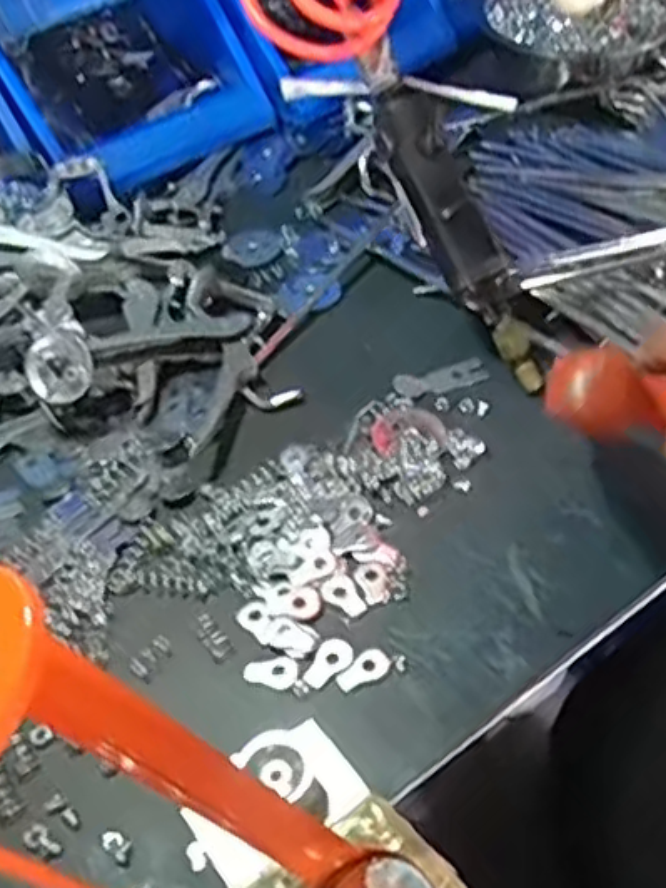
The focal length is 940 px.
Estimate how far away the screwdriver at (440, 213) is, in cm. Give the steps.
Opposite edges: (377, 43), (529, 393)
True span across the line of sight ≈ 24.4 cm
Apparent span = √((529 - 377)² + (393 - 43)²) = 382 px
Distance from the camera = focal length · true span / apparent span = 940 · 24.4 / 382 = 60.0 cm
